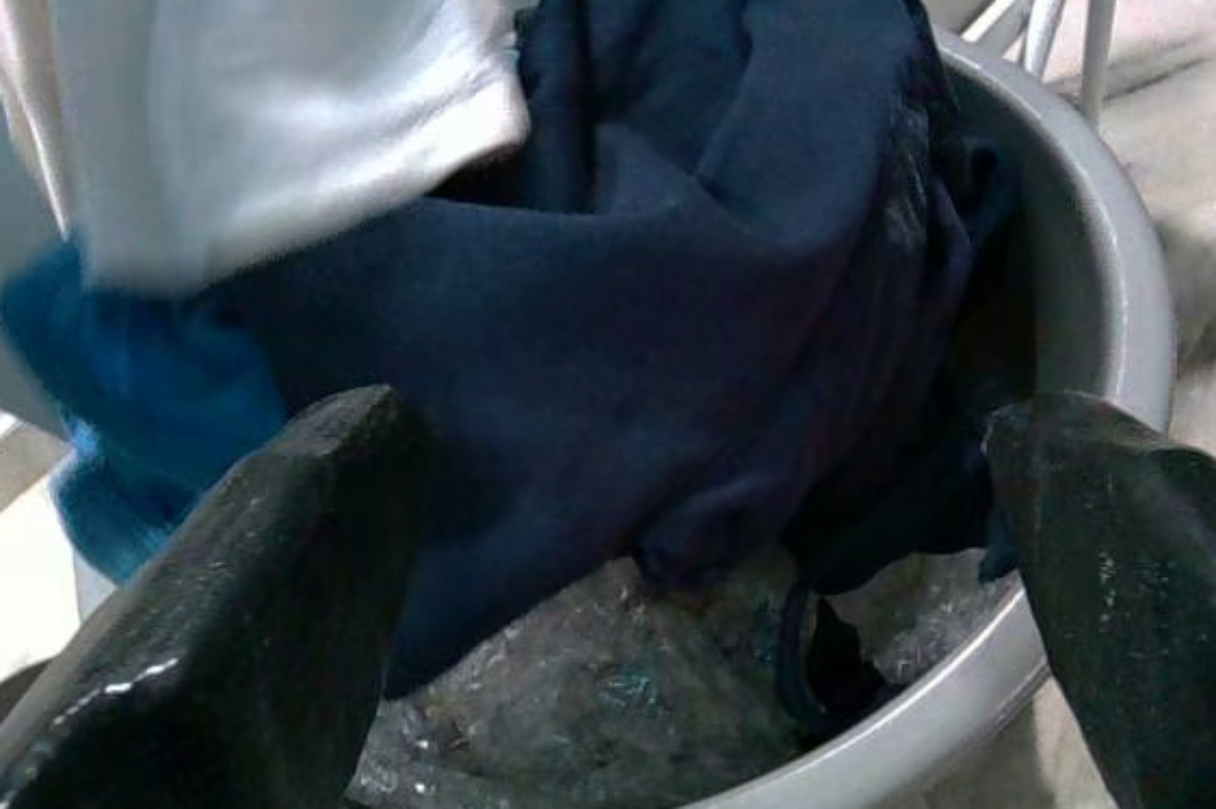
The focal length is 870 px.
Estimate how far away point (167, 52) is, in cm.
14.4
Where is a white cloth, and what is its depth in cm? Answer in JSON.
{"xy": [262, 63], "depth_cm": 15.4}
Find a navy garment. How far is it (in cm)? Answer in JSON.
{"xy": [667, 327], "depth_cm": 16.6}
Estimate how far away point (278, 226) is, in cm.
15.0
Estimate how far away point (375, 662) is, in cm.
8.3
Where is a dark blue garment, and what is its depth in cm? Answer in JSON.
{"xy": [167, 394], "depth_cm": 15.4}
